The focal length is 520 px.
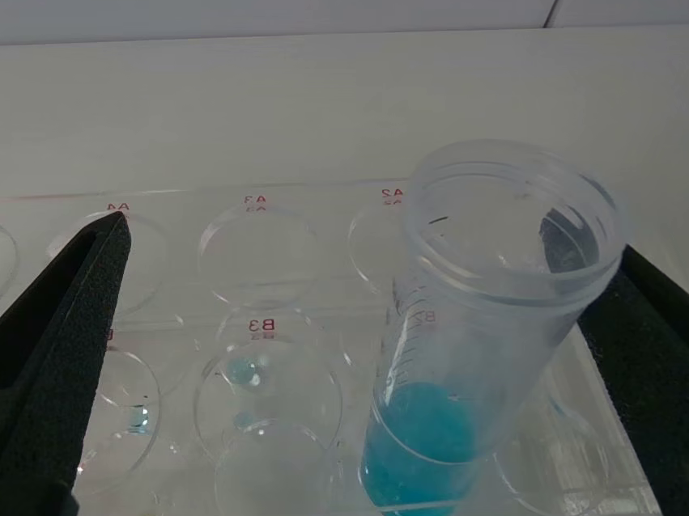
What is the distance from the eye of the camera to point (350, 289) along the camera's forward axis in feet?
0.686

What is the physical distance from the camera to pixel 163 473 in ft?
0.535

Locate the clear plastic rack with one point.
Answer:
[272, 281]

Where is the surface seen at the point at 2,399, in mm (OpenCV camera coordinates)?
(-46, 19, 66)

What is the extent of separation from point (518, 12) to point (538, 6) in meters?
0.012

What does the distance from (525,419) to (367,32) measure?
0.224 m

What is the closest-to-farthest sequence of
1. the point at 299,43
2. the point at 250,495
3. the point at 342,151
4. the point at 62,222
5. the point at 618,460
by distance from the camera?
the point at 250,495, the point at 618,460, the point at 62,222, the point at 342,151, the point at 299,43

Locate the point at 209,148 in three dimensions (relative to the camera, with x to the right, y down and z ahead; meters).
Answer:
(-0.065, -0.052, 0.242)

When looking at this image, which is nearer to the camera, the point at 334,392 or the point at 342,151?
the point at 334,392

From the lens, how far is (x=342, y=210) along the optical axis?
0.755 feet

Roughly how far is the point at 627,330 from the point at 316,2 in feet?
0.819

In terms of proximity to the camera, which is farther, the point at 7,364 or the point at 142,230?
the point at 142,230

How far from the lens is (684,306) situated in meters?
0.090

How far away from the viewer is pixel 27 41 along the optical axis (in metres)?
0.270

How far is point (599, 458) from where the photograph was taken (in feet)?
0.602

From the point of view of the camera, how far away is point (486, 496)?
0.568ft

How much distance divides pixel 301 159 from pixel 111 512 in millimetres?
161

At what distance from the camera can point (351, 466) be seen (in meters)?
0.171
